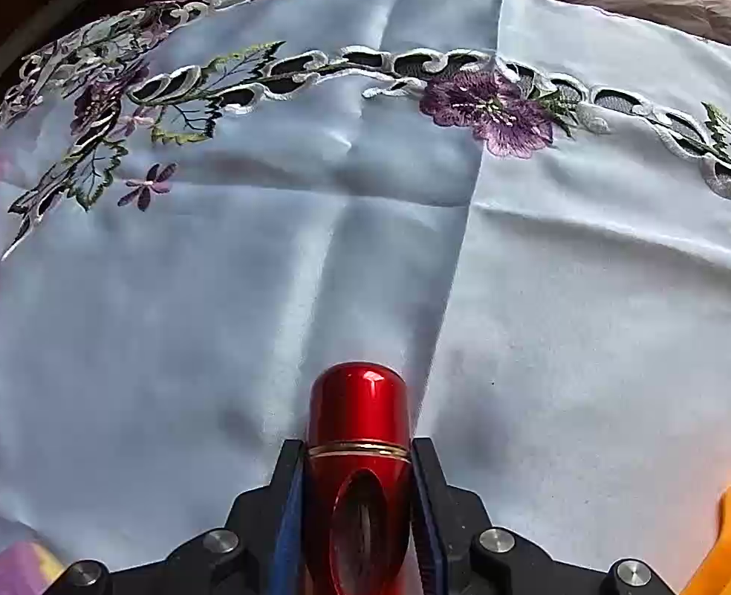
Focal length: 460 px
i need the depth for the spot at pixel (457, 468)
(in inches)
I'd say 4.3 in.
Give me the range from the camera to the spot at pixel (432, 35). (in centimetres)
The depth is 21.1 cm.
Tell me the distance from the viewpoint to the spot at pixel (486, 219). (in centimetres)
Somewhere near 14.8 cm.
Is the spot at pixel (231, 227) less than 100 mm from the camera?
no
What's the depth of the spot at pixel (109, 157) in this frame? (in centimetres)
I'd say 19.2 cm.
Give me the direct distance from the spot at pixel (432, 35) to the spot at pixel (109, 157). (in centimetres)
17.5 cm or so.
